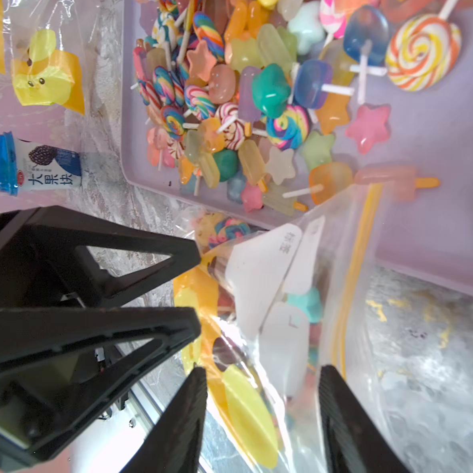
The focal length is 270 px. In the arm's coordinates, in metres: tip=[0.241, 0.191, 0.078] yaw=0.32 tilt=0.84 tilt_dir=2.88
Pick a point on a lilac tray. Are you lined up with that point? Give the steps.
Lilac tray: at (449, 132)
Going straight down, the gripper lands at: (285, 366)
Gap right in the picture ≈ 0.043 m
Gap up in the picture ≈ 0.087 m
Picture right, in the arm's axes = (cos(yaw), sin(yaw)) = (cos(0.32), sin(0.32)) = (0.949, 0.315)
Picture up, in the arm's axes = (-sin(yaw), cos(yaw)) = (-0.315, 0.949)
Move = gap right × picture right + gap up × picture up = 0.043 × (0.949, 0.315) + 0.087 × (-0.315, 0.949) = (0.013, 0.096) m
Goal = tip + move = (0.241, 0.191) + (0.013, 0.096) = (0.254, 0.287) m
Length of the move = √(0.013² + 0.096²) = 0.097 m
Lined up (within 0.02 m)? 0.097 ≥ 0.02, so no
